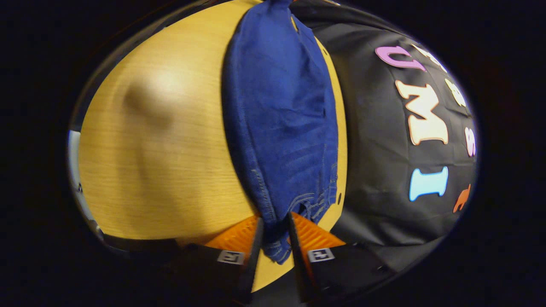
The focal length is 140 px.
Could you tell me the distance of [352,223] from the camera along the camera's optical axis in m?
0.544

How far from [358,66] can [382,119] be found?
0.410 m

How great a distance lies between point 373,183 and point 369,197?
76 mm

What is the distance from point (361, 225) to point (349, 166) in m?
0.367

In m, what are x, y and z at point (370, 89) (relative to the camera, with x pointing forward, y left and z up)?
(0.502, -0.509, 0.400)

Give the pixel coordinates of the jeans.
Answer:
[284,114]

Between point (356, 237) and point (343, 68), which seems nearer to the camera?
point (356, 237)

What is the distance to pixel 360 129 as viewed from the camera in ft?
1.834

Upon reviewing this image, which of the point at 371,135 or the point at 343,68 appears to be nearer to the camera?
the point at 371,135

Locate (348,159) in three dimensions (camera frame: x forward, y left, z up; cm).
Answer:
(59.7, -36.3, -1.6)

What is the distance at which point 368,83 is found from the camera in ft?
1.650

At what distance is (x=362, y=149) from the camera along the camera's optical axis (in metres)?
0.549

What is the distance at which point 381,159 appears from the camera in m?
0.481

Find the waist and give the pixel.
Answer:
(277, 252)

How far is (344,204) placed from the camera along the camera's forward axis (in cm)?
59.1

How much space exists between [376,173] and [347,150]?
196mm

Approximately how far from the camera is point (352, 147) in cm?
58.5

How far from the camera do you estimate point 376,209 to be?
0.472 metres
